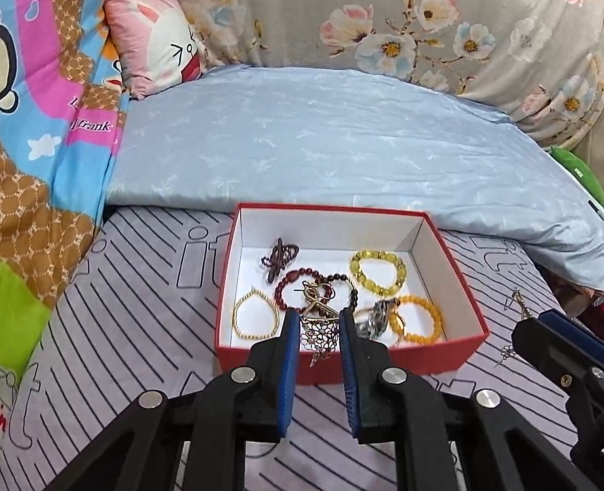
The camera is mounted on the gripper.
the spot at (x=272, y=121) z-depth (cm) = 61.2
the spot at (x=144, y=45) distance from lens (cm) = 63.4
the spot at (x=61, y=274) depth value (cm) = 31.9
nearer of the spot at (x=426, y=58) and the spot at (x=365, y=375) = spot at (x=365, y=375)
spatial distance the spot at (x=144, y=45) to the spot at (x=61, y=274) (cm) = 67.5
measured depth of the spot at (x=387, y=309) (cm) = 31.0
3D dist the spot at (x=387, y=309) to the spot at (x=272, y=121) (cm) = 47.3
depth of the spot at (x=95, y=405) (cm) = 20.1
